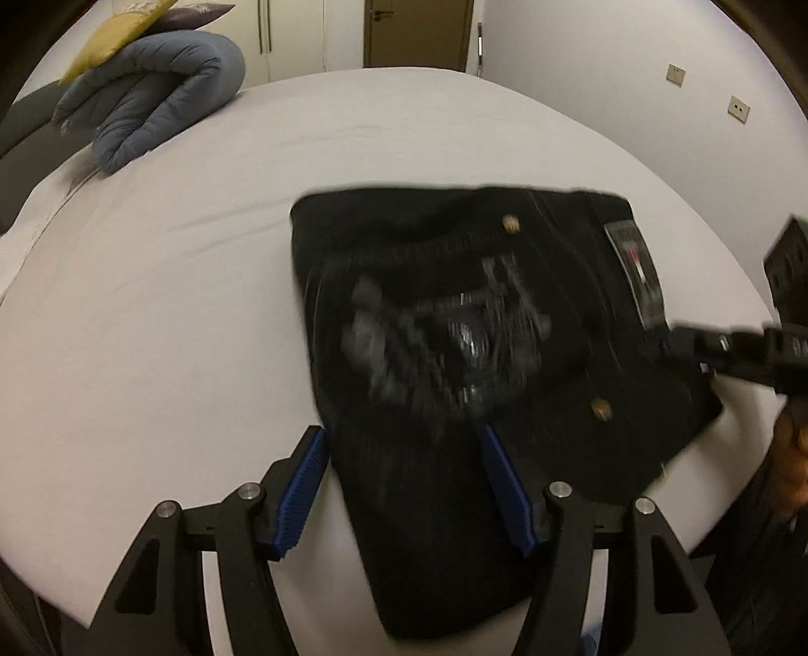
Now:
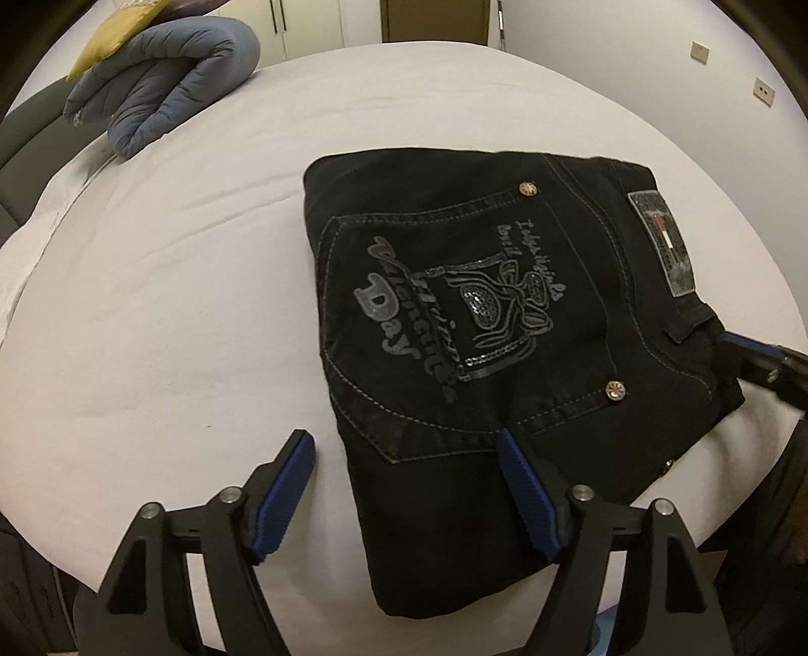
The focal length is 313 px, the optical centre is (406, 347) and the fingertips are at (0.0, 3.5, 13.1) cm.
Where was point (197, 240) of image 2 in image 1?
[181, 266]
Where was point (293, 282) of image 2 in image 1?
[282, 314]
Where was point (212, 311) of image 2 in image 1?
[200, 340]
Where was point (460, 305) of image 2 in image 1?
[449, 341]
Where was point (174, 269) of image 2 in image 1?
[159, 294]
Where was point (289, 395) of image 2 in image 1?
[282, 427]
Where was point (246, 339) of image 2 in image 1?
[236, 370]
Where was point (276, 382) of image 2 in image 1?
[269, 413]
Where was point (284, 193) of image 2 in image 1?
[270, 222]
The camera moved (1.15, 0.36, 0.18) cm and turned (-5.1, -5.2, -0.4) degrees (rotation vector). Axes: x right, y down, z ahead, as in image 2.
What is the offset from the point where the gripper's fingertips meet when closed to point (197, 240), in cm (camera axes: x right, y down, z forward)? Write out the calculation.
Same point in image 1: (181, 266)
Lens distortion: too large to triangulate
Depth by eye ≈ 22.5 cm
Right of the camera ≈ -18.9 cm
Down from the camera ≈ -9.7 cm
From the fingertips = (right, down, depth) - fingertips = (-18.9, -9.7, 22.5) - (0.0, 3.5, 13.1) = (-18.9, -13.2, 9.4) cm
If I closed now, would that point be between the fingertips? no
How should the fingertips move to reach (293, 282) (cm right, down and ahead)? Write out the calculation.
Same point in image 1: (282, 314)
Lens distortion: small
Corrected for the turn = (282, 314) rotated by (5.1, 5.2, 0.4) degrees = (313, 286)
Parallax in x = 313 - 293 = 20 px
Pixels from centre = 313 - 406 = -93 px
Depth = (focal length × move right - pixels from centre × move ahead) / parallax = (313 × 1.15 - (-93) × 0.18) / 20 = (359.95 - (-16.74)) / 20 = 376.69 / 20 = 18.8 cm
Right of the camera ≈ -7.3 cm
Down from the camera ≈ -4.2 cm
From the fingertips = (right, down, depth) - fingertips = (-7.3, -4.2, 18.8) - (0.0, 3.5, 13.1) = (-7.3, -7.7, 5.7) cm
If I closed now, would that point be between the fingertips? no
